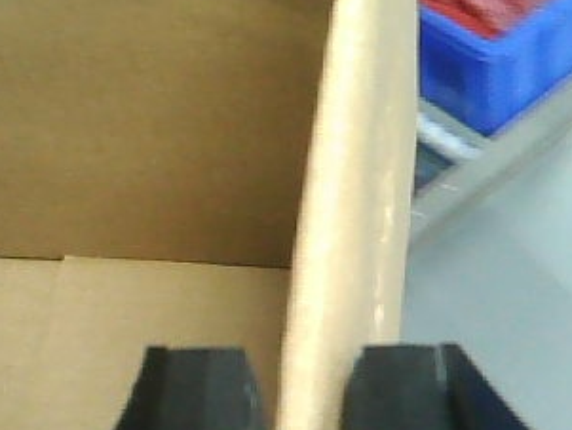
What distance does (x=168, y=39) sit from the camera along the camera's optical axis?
244 mm

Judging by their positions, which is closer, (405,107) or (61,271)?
(405,107)

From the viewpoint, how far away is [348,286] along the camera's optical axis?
119 mm

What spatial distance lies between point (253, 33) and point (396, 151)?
55 mm

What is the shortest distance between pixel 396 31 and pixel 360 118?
0.065m

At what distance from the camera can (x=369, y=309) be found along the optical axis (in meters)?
0.140

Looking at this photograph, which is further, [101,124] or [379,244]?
[101,124]

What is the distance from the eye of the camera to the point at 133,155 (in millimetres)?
292

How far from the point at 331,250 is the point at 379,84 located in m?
0.043

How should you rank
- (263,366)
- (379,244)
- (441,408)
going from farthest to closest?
(263,366) → (379,244) → (441,408)

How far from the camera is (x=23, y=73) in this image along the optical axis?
26.6 centimetres

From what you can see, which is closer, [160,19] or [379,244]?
[379,244]

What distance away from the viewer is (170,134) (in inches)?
11.14

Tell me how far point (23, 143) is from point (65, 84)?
0.110 ft

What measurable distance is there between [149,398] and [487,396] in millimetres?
35

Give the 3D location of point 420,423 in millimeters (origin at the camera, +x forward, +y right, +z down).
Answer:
(97, 14, 21)

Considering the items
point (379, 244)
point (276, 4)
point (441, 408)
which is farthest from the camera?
point (276, 4)

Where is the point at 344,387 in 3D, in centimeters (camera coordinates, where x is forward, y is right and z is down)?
(10.9, 0.7, 2.0)

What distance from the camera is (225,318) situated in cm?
33.6

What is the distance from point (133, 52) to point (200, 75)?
19 mm

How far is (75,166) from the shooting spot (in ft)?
0.975

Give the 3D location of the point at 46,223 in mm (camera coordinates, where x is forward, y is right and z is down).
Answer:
(320, -81, 3)

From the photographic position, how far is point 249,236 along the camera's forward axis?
0.329 m
